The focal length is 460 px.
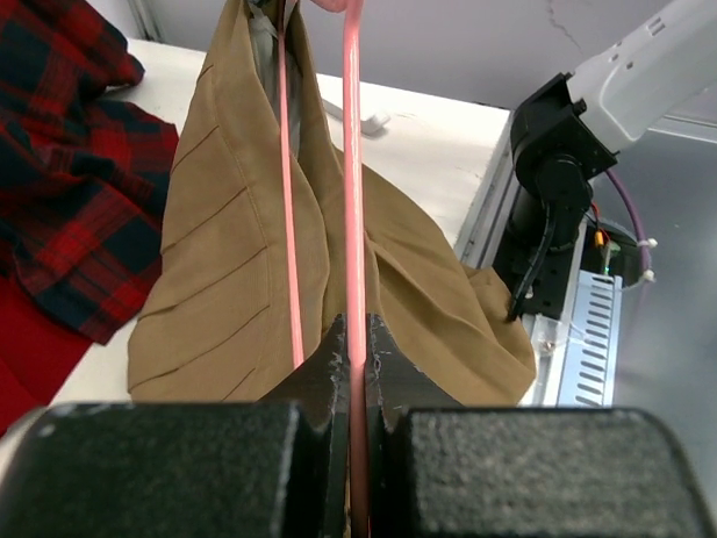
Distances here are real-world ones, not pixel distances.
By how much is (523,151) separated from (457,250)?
12.6 cm

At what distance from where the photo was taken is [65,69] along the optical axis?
1.777 ft

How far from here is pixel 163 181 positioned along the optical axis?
0.51m

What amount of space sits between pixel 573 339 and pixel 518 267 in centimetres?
8.0

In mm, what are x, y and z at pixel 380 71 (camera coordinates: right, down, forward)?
(37, -326, 750)

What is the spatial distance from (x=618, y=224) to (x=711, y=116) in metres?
0.27

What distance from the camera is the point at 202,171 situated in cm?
28.0

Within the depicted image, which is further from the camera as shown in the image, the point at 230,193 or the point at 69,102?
the point at 69,102

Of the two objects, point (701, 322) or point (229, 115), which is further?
point (701, 322)

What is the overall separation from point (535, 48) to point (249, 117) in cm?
53.4

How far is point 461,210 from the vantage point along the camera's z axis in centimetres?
50.3

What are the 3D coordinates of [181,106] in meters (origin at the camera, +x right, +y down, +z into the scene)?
(-0.260, -0.240, 0.670)

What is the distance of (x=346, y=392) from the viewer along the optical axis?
8.7 cm

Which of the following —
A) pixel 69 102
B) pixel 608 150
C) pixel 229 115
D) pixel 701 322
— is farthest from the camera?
pixel 69 102

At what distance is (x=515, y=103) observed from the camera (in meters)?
0.70

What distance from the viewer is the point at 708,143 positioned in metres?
0.57

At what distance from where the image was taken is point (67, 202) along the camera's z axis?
1.335 feet
